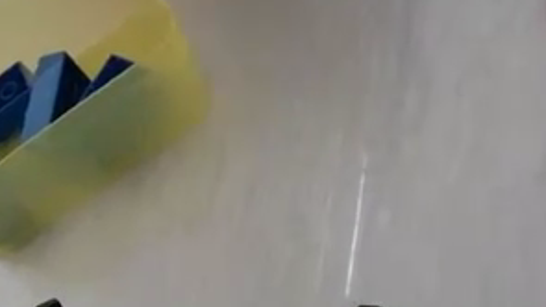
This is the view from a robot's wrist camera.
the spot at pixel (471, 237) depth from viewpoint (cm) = 26.5
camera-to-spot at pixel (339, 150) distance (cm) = 30.3
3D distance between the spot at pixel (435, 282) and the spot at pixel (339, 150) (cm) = 7.8
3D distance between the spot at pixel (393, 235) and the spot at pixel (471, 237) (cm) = 3.1
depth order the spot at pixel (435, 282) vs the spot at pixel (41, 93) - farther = spot at pixel (41, 93)
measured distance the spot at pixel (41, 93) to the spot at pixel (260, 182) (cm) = 14.3
